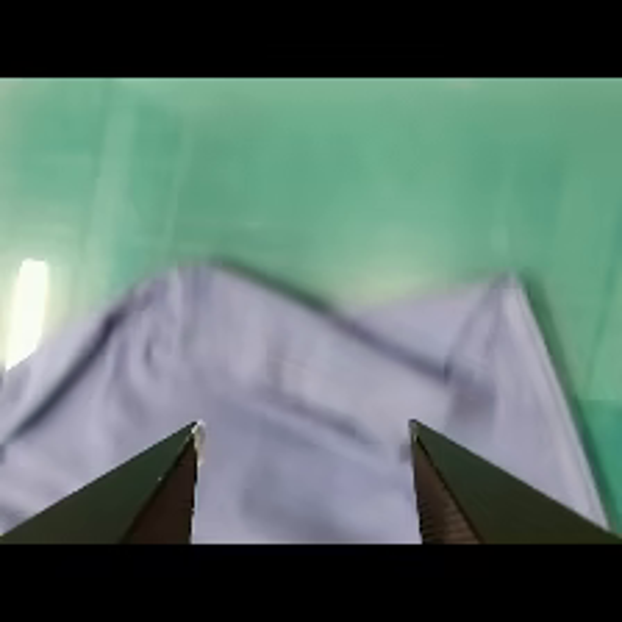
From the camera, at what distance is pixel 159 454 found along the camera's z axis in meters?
0.14

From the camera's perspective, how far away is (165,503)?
0.14 meters

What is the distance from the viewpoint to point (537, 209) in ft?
0.99

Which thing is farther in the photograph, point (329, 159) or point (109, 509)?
point (329, 159)

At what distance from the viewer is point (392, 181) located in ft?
1.11

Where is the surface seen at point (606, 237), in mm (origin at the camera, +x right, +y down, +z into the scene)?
(151, -49, 287)

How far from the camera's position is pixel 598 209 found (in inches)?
11.38

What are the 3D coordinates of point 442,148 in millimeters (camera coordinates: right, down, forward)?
(88, -101, 325)

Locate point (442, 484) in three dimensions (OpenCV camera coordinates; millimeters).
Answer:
(41, 33, 150)

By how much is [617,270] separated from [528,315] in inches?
1.61

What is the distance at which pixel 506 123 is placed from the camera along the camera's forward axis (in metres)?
0.31

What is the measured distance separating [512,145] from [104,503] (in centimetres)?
27.3

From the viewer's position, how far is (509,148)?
0.31m

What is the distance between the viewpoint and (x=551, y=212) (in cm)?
29.8

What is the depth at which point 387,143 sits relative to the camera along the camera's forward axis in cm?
34.0

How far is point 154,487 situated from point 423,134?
266 millimetres

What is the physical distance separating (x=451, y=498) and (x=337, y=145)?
0.26m

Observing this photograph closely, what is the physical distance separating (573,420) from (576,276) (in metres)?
0.07

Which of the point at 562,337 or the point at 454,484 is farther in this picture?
the point at 562,337

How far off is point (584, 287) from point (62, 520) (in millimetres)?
260
